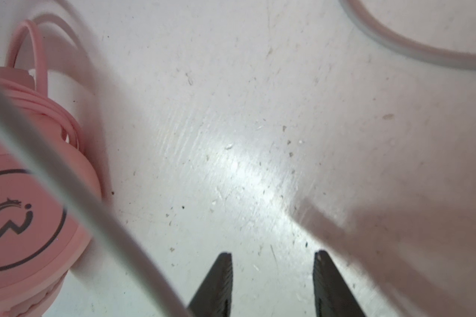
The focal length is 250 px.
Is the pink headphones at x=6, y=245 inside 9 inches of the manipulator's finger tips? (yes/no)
Yes
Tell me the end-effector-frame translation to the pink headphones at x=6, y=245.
Left: 5.9 inches / down: 1.4 inches / forward: 1.5 inches
